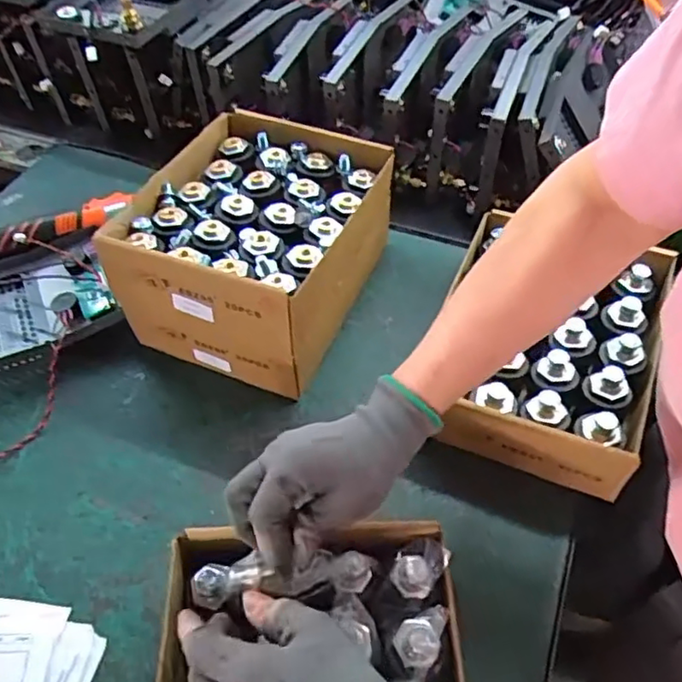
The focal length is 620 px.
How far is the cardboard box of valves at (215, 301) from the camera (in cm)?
64.1
